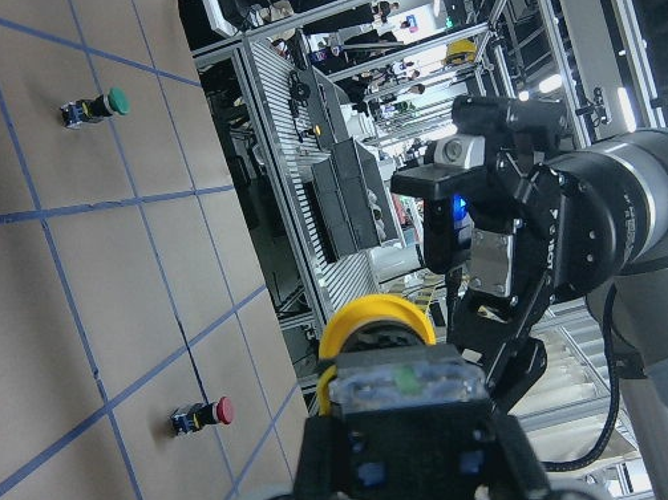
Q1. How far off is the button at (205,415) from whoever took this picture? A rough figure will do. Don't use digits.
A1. Thirty-five inches.

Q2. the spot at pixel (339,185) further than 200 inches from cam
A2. No.

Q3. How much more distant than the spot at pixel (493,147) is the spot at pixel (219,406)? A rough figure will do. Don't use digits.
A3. Twenty-five inches.

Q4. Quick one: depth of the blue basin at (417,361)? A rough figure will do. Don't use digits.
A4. Not in view.

